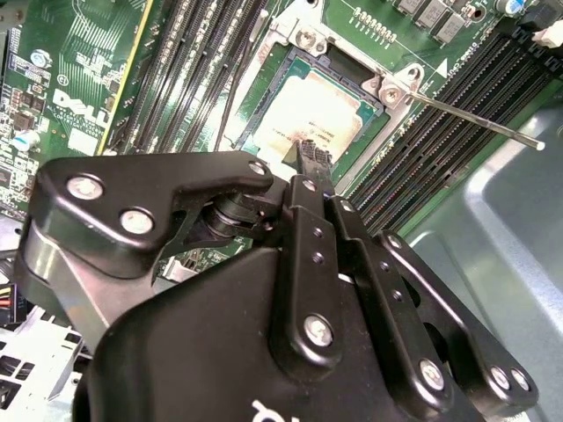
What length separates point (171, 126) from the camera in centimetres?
17.3

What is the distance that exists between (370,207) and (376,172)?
22mm

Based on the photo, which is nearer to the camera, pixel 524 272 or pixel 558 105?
pixel 524 272

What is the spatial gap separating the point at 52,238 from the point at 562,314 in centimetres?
15.9

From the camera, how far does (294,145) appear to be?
6.68 inches

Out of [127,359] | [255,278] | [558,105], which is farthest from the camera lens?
[558,105]

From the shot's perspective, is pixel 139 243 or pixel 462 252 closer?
pixel 139 243

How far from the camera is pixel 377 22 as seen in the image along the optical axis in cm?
14.7

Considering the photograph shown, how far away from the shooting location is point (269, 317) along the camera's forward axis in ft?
0.235

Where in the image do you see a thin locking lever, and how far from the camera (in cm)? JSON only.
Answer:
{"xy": [474, 120], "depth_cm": 12.0}

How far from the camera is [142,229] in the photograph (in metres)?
0.071

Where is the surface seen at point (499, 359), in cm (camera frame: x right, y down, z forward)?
(6.0, 4.1, 9.5)

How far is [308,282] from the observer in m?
0.077

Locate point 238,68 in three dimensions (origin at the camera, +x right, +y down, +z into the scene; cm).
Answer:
(-1.8, -6.4, 15.8)

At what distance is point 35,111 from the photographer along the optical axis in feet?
0.565

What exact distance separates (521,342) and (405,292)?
72 mm

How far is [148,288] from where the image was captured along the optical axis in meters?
0.073
